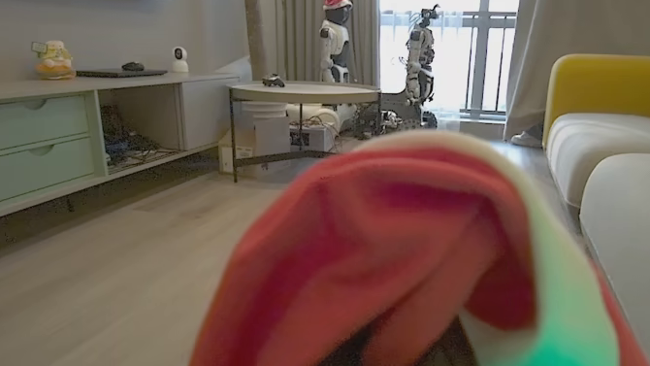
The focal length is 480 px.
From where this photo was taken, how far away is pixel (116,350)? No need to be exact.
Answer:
~45 in
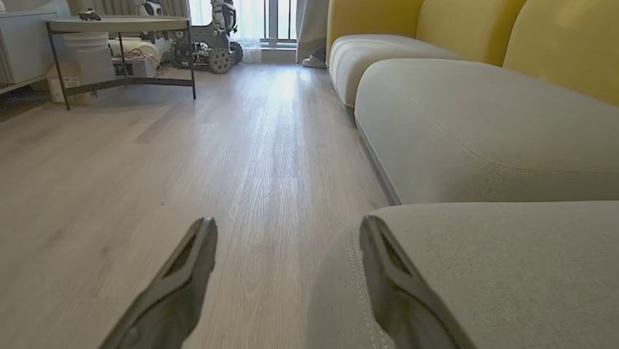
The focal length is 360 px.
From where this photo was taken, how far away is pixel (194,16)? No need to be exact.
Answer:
~134 in
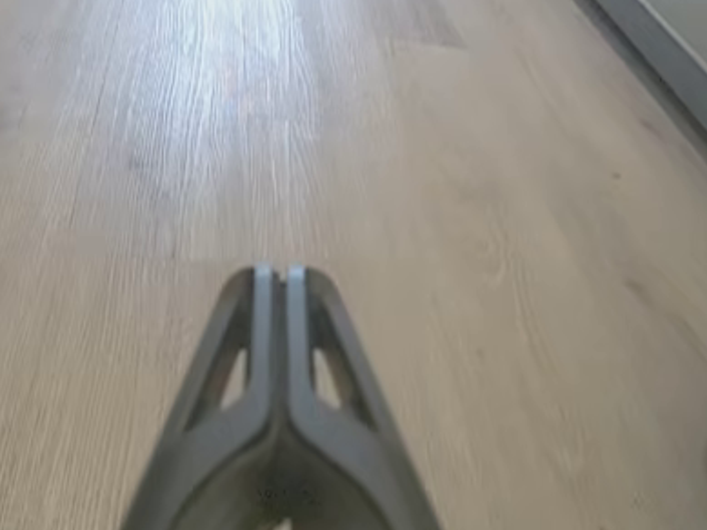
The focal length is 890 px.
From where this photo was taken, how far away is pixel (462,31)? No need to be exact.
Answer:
~57 in
